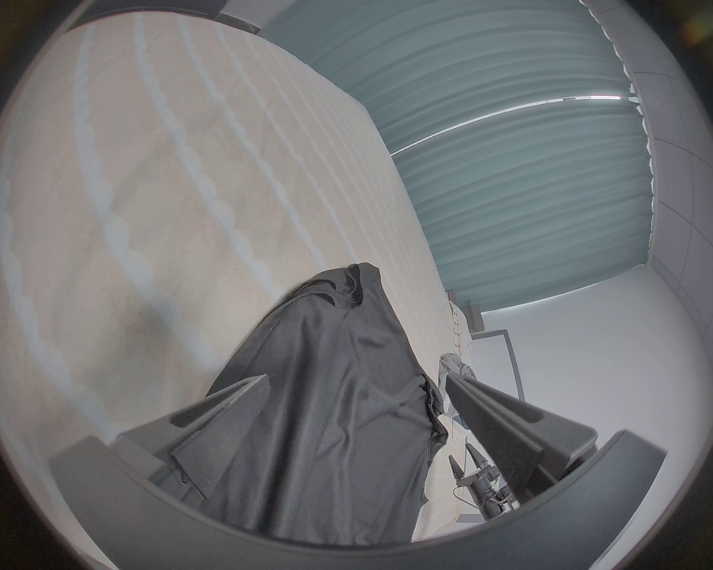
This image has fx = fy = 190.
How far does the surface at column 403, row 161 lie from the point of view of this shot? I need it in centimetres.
Approximately 121.8 cm.

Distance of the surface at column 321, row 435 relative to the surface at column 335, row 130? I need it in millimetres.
Approximately 551 mm.

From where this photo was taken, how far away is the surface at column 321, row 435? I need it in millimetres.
Approximately 149 mm.

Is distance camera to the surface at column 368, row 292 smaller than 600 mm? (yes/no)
Yes.

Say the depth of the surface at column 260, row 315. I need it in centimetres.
Approximately 14.3 cm.

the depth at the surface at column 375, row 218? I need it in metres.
Approximately 0.431 m.

